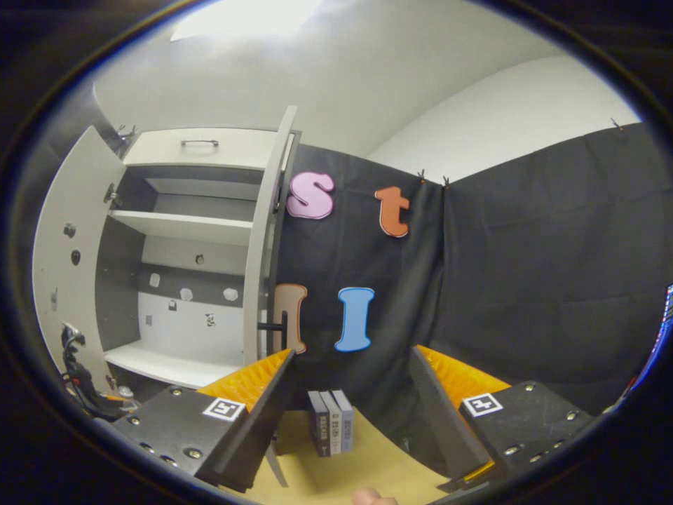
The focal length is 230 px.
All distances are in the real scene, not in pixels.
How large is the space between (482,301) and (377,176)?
31.43 inches

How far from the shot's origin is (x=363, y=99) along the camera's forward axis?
143.2cm

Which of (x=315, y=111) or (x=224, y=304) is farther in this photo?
(x=315, y=111)

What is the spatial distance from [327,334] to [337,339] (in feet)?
0.173

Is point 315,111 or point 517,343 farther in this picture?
point 315,111

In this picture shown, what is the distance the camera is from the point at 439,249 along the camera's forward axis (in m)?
0.984

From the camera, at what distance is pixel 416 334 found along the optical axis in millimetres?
926

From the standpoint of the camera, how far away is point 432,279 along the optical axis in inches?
38.10

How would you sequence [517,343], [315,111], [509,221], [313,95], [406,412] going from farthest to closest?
[315,111], [313,95], [406,412], [509,221], [517,343]

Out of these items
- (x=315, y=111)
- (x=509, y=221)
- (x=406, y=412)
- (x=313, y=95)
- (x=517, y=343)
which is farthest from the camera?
(x=315, y=111)

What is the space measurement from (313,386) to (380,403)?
37.7 centimetres

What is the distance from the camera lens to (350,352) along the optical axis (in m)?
0.861

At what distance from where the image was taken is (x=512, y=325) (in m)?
0.570

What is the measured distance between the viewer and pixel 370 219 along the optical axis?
955 mm

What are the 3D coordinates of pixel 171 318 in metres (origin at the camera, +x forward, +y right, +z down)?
(0.606, -0.593, 0.260)

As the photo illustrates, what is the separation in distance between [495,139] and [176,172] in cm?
140.2

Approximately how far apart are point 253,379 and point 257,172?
1.792ft

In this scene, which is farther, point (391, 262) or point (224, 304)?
point (391, 262)

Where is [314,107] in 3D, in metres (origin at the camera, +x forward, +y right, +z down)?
(1.563, -0.214, -1.428)

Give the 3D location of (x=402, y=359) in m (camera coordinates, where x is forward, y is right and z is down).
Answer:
(0.904, 0.301, 0.568)

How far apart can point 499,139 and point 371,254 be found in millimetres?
992

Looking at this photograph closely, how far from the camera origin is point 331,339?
849mm

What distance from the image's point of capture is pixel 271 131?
0.535 m
